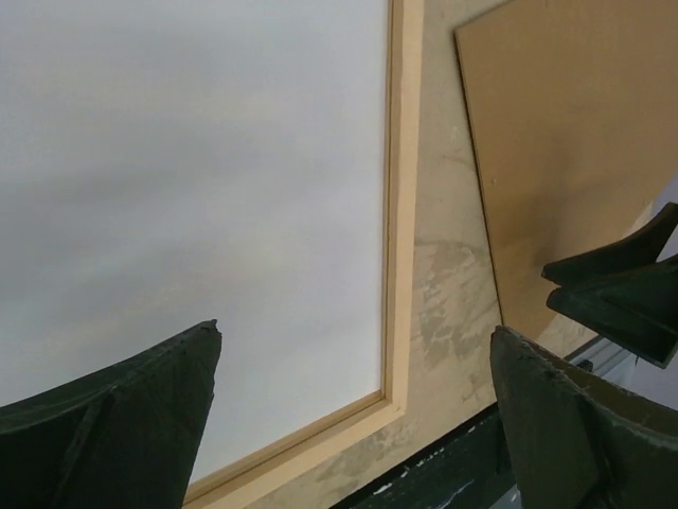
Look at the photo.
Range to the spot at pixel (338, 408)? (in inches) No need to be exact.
11
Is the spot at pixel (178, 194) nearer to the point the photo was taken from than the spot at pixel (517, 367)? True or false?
False
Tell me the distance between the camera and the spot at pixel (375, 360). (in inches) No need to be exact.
12
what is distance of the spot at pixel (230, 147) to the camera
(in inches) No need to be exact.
8
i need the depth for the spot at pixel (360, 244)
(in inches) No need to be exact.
11
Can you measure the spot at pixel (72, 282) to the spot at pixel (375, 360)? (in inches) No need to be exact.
7
